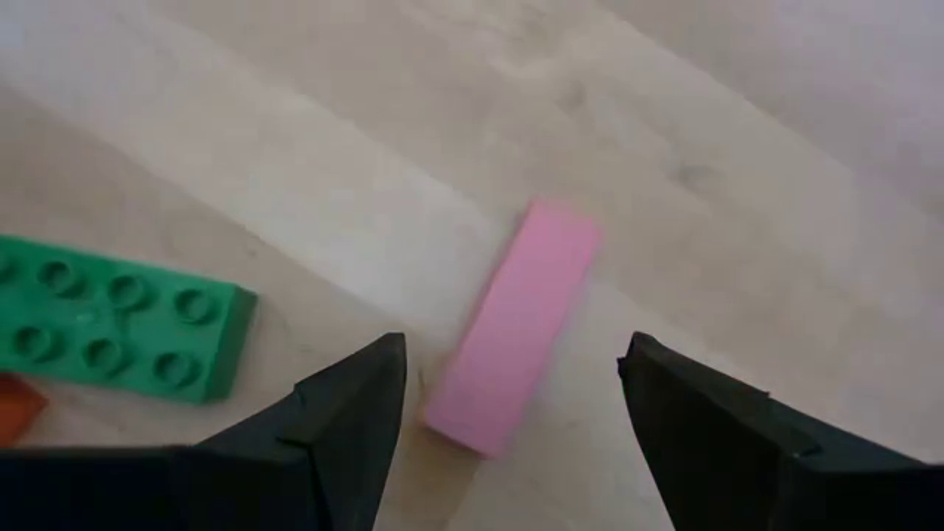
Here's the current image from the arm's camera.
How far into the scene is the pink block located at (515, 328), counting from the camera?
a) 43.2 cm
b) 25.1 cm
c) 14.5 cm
c
